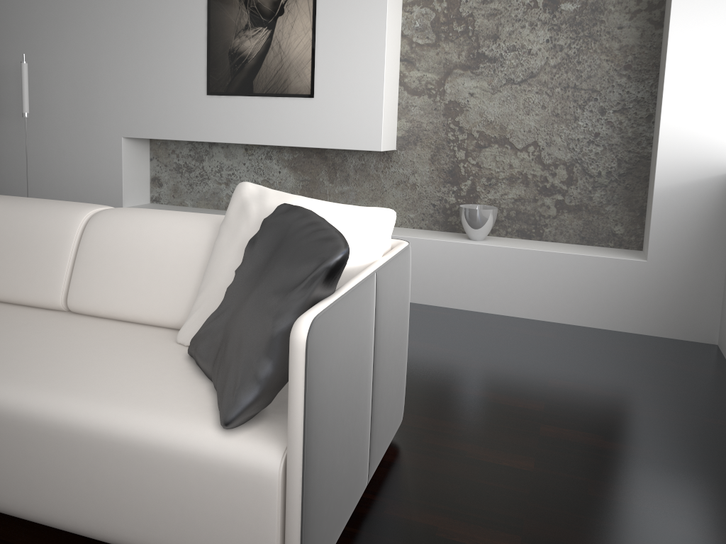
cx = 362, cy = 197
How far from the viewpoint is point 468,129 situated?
12.1ft

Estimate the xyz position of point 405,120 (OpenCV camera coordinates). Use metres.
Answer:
(0.26, -0.47, 3.83)

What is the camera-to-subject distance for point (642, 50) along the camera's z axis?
3341 mm

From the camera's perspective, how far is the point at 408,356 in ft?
9.20

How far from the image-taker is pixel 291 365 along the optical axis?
48.1 inches

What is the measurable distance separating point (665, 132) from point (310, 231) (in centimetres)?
230

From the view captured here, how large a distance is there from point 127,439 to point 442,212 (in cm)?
268

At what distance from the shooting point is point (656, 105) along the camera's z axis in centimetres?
332

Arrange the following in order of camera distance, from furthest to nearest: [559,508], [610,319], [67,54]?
[67,54]
[610,319]
[559,508]

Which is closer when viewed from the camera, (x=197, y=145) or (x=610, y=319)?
(x=610, y=319)

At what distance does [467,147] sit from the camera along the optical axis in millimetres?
3718

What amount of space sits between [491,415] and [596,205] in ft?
5.48

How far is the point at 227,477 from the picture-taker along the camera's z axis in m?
1.29

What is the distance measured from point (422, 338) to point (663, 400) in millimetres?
1071

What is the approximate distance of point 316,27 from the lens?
144 inches

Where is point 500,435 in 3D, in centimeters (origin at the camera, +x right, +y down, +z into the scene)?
(47, 81, 212)

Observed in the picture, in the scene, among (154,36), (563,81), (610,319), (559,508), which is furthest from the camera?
(154,36)

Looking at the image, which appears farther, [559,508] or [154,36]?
[154,36]

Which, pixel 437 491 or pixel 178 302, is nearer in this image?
pixel 437 491

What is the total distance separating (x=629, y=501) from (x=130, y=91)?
12.1ft

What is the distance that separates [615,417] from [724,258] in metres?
1.25

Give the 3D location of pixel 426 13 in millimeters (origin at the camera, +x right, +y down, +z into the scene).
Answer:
(378, -1093, 3719)

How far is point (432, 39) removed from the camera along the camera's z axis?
372 centimetres
